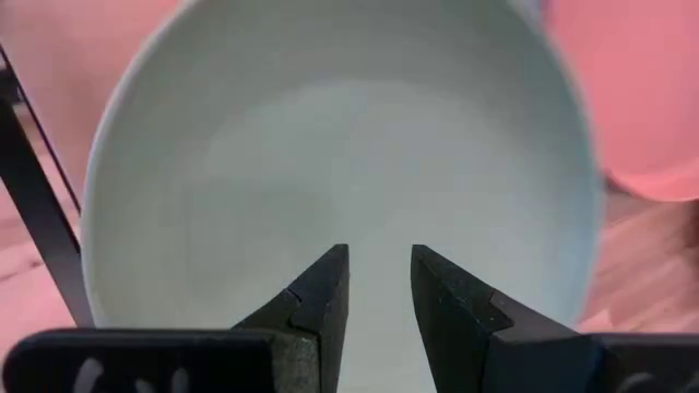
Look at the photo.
Prompt: Camera view: the green plate @ (327, 164) left or right of the gripper?
Response: left

Prompt: Along the gripper's forward direction, how far do the fingertips have left to the green plate @ (327, 164)?
Response: about 1.9 in

Prompt: Which direction, up or down in its own view, must the hand go to point right at the green plate @ (327, 164)?
Response: up

